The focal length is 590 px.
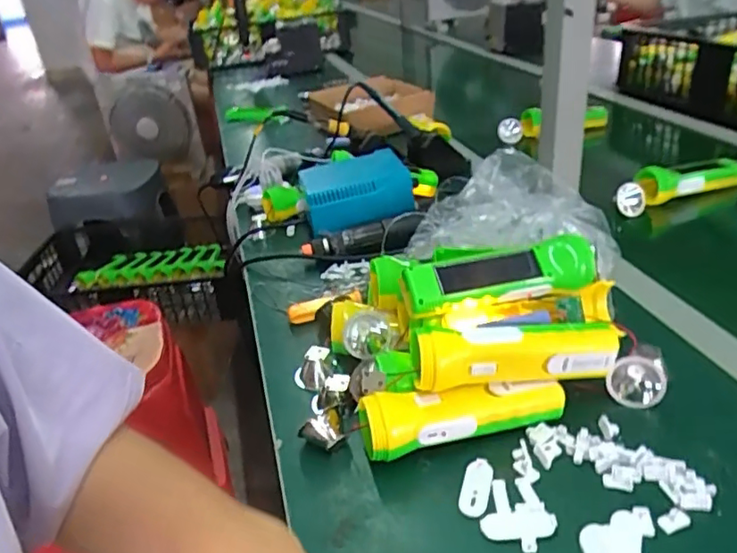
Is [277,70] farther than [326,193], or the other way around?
[277,70]

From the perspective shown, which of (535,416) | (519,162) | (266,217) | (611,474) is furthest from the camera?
(266,217)

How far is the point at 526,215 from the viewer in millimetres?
662

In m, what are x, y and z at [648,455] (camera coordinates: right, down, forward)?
(0.210, 0.134, 0.442)

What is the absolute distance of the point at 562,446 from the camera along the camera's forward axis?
466 mm

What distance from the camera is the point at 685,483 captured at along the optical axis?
16.56 inches

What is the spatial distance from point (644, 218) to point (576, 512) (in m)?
0.565

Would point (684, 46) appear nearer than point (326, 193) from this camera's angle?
No

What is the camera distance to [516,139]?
1.214 metres

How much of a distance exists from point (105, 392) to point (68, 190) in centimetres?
191.1

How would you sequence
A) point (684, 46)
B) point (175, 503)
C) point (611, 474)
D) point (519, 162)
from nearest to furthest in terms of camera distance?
point (175, 503) → point (611, 474) → point (519, 162) → point (684, 46)

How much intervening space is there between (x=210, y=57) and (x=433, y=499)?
1.979 m

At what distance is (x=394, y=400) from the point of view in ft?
1.537

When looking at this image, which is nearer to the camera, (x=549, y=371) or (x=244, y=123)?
(x=549, y=371)

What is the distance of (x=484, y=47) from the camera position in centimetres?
215.8

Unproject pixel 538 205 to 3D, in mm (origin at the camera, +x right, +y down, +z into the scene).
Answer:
(195, -82, 678)

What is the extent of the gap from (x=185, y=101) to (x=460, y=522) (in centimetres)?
240.9

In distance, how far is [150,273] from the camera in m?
1.793

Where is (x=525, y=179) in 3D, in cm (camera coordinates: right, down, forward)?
(19.6, -12.1, 73.7)

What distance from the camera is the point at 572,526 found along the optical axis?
0.404m

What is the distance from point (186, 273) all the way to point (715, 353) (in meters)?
1.466

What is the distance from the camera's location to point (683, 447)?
1.493 ft

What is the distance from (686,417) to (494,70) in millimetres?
1807
